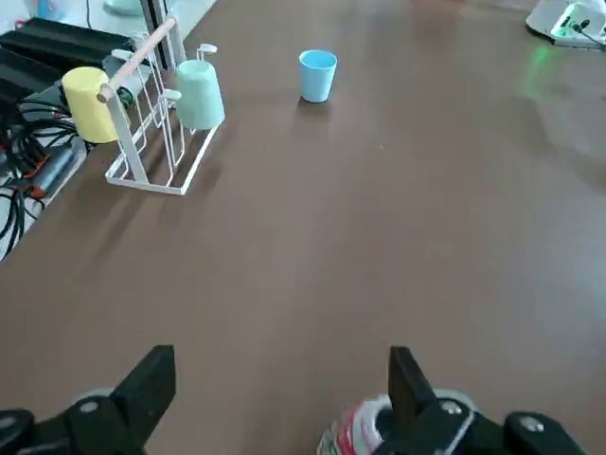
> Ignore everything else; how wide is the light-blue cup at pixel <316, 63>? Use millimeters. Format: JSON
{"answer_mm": 67}
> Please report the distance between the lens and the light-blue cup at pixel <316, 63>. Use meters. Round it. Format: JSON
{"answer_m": 0.77}
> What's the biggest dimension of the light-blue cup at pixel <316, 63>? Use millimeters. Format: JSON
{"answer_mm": 106}
